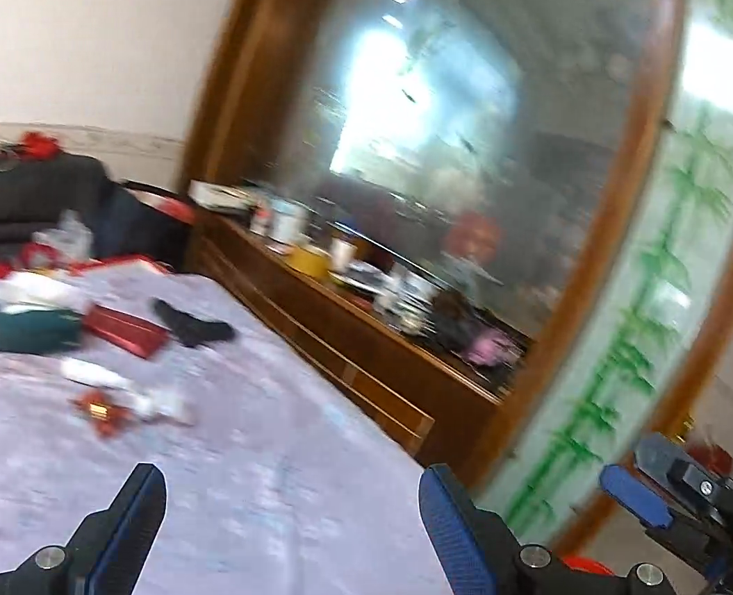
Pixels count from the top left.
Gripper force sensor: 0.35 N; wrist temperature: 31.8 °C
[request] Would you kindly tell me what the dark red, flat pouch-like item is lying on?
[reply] It is lying on the pale, patterned fabric.
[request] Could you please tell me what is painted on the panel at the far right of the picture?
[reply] Green bamboo
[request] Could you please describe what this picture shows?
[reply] A tilted, slightly blurry indoor view shows gripper fingers in front of a surface covered with pale, patterned fabric and scattered with small items, beside a cluttered wooden ledge and a large mirror-like panel.
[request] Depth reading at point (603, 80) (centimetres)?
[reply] 72.0 cm.
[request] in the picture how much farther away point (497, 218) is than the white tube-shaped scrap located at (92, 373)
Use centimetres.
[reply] 42.3 cm.
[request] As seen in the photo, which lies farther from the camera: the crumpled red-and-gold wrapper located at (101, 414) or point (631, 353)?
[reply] Point (631, 353).
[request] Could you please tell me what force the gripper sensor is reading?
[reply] The gripper force sensor is reading 0.35 N.
